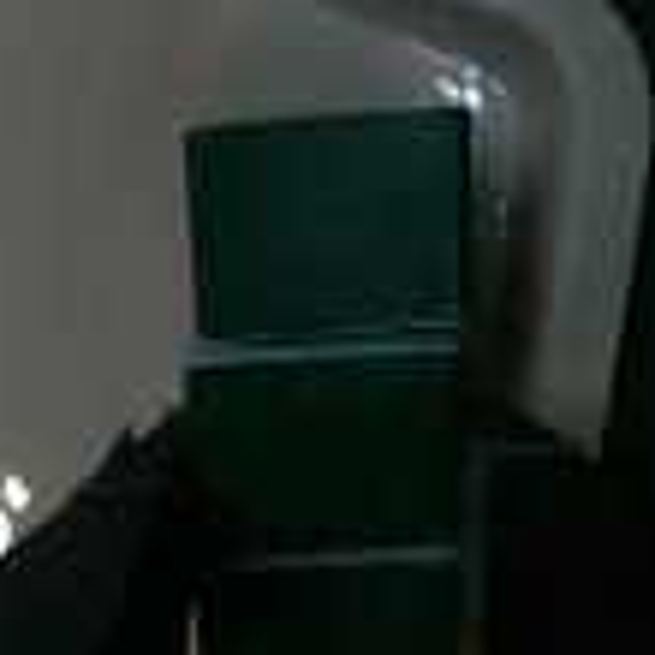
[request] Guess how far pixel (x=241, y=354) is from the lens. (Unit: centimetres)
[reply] Approx. 12.2 cm
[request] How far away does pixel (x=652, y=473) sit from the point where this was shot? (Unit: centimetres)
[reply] Approx. 17.9 cm
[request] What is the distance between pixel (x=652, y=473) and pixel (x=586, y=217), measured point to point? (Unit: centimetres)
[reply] Approx. 4.3 cm
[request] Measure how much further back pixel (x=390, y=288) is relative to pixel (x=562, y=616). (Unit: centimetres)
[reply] Approx. 2.8 cm
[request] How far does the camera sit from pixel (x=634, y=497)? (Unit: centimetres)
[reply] Approx. 10.5 cm
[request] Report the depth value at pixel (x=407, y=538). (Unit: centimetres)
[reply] Approx. 12.7 cm
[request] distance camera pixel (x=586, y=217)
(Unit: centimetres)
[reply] Approx. 16.1 cm
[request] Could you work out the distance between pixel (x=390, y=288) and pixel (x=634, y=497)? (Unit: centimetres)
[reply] Approx. 3.7 cm
